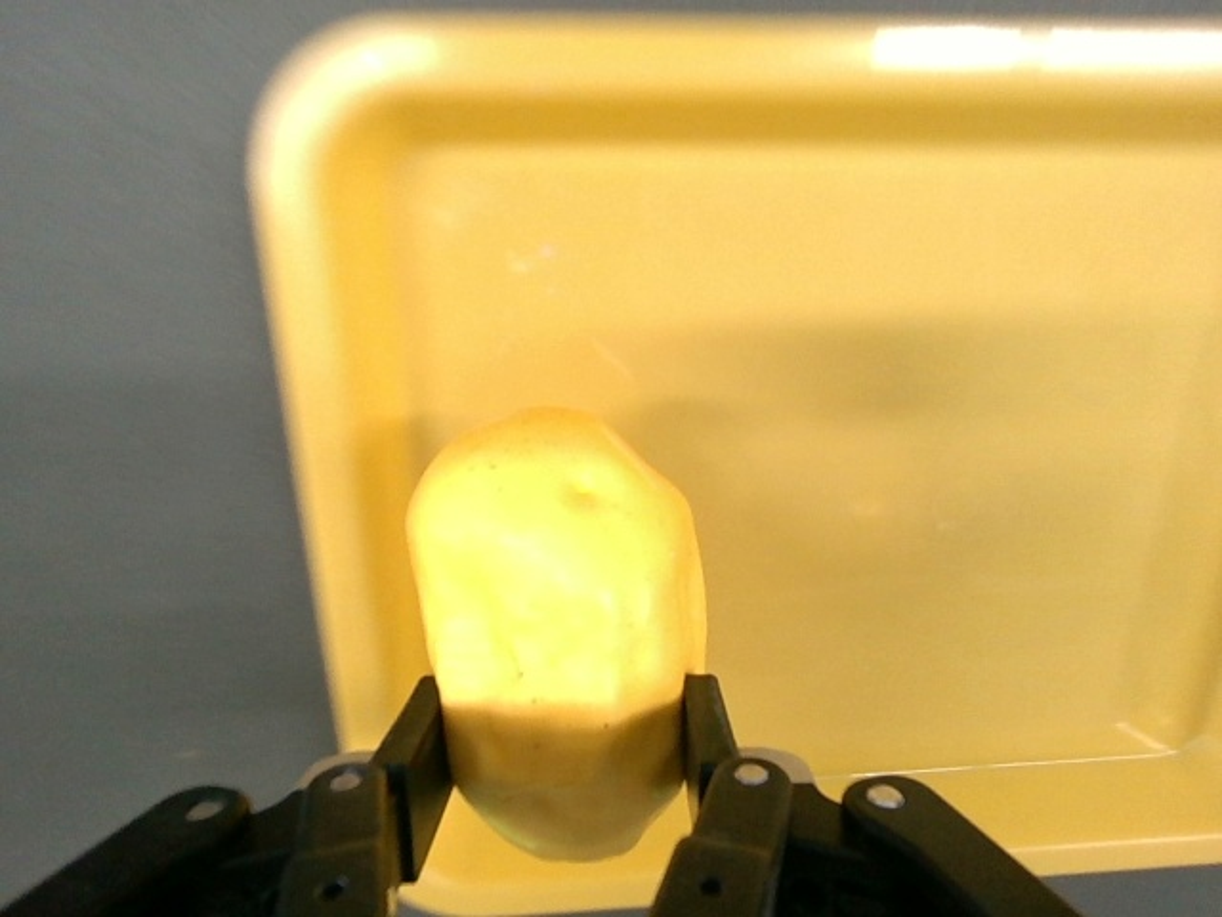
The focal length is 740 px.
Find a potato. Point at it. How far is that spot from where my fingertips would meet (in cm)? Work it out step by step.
Where the fingertips would meet: pixel (570, 746), depth ≈ 16.4 cm
Potato: pixel (558, 631), depth ≈ 13.4 cm
Forward = object depth - fingertip depth = 13.4 - 16.4 = -3.0 cm
Right of the fingertips ≈ 0.0 cm
Down from the fingertips ≈ -3.2 cm
Distance = √(forward² + right² + down²) = √((-3.0)² + 0.0² + (-3.2)²) = 4.4 cm
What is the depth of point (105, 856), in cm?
9.7
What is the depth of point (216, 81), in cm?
18.9
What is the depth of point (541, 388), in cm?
21.7
